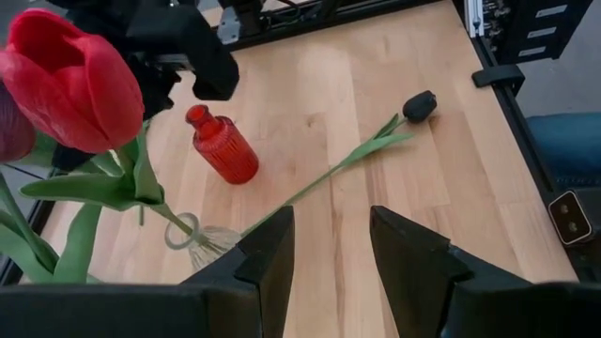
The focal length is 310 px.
Claim one: the red vase sits left of the black tulip near [420, 104]. Claim two: the red vase sits right of the black tulip near [420, 104]. Which claim is false, the second claim or the first claim?
=> The second claim.
Which vertical line of a 3x3 composition grid lies closer to the black tulip near [420, 104]: right or left?
=> Right.
Which direction, left or right, would a camera pan that heads toward the red tulip near [69, 80]?
=> Left.
